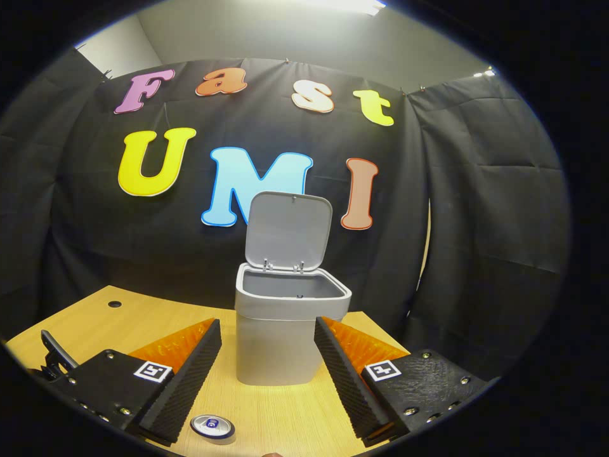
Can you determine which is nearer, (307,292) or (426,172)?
(307,292)

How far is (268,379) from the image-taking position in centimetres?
29.9

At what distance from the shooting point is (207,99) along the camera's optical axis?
0.572 meters

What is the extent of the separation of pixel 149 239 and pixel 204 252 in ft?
0.716

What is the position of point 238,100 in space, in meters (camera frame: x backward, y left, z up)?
(-0.601, 0.225, 0.564)

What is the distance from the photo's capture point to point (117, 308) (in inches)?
16.16

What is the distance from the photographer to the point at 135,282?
0.563 metres

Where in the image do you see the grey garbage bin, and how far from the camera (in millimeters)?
(275, 343), 289 millimeters

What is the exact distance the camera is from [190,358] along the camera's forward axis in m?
0.072

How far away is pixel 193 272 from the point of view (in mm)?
608

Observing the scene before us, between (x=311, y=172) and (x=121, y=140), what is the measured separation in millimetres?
767

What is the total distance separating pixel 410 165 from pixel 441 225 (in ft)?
1.018

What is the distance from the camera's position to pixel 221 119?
0.588 metres

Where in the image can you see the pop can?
(213, 426)

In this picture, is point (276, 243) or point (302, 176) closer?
point (276, 243)

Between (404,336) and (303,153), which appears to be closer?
(303,153)

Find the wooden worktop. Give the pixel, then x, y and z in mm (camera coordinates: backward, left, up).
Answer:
(146, 324), at (-403, 461, -331)

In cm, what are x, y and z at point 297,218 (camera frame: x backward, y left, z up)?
(-44.9, 1.6, 2.6)

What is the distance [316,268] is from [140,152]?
746 mm

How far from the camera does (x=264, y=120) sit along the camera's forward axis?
62.7 centimetres
